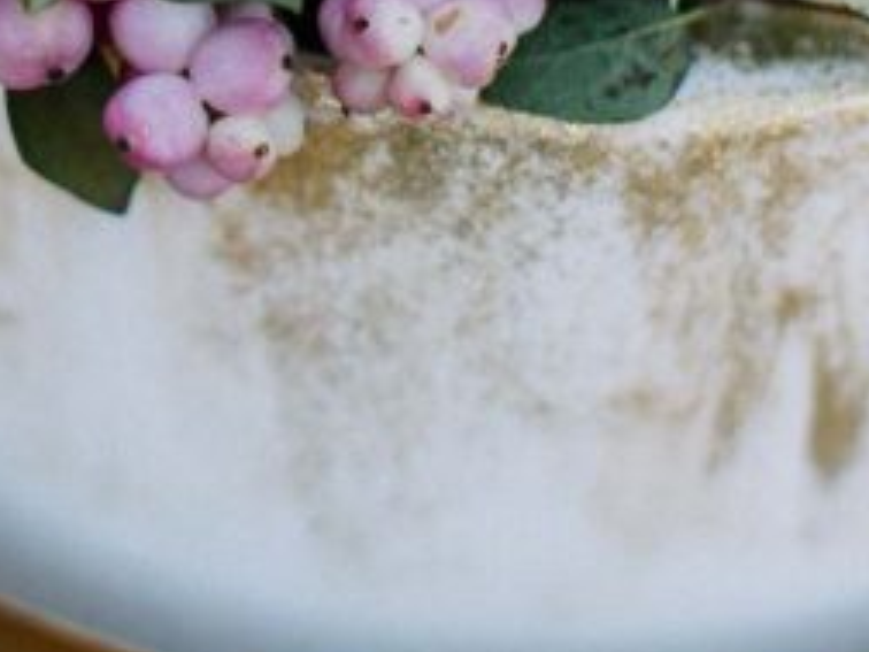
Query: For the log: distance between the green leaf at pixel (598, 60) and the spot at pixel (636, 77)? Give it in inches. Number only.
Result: 0.2
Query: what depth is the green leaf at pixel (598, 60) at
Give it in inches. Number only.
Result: 21.3
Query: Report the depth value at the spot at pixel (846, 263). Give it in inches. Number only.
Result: 22.2
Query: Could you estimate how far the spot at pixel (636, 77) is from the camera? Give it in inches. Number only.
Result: 21.3
